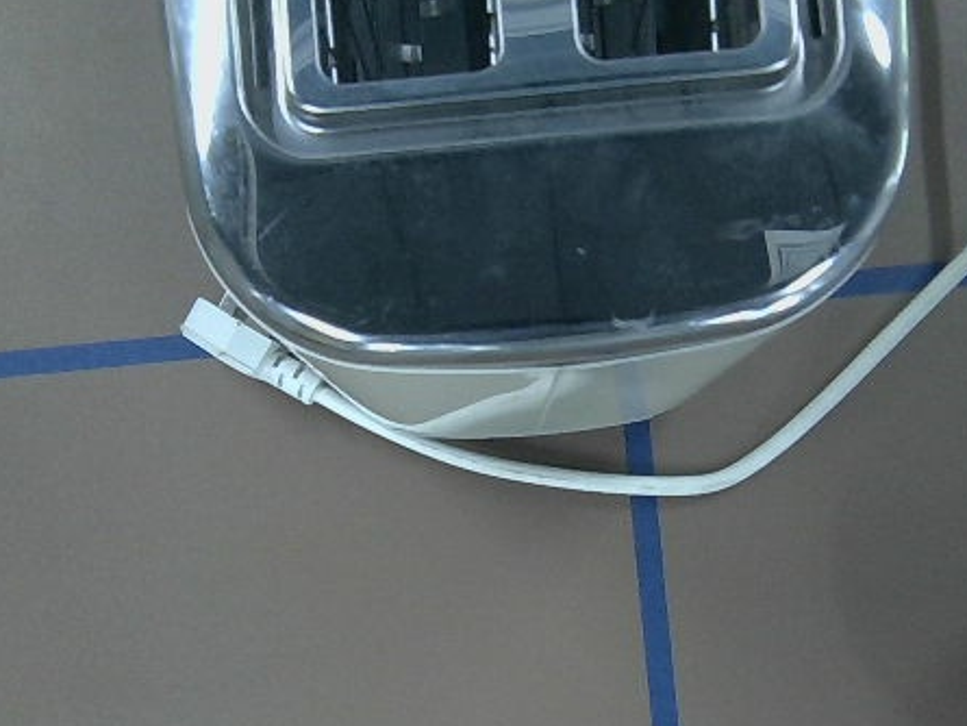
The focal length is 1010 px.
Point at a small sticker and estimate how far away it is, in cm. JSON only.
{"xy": [798, 248], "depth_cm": 20.4}
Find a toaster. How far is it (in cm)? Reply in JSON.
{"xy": [544, 227], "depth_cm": 20.4}
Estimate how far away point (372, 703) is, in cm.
38.8
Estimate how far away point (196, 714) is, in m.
0.391
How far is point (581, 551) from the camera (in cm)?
38.6
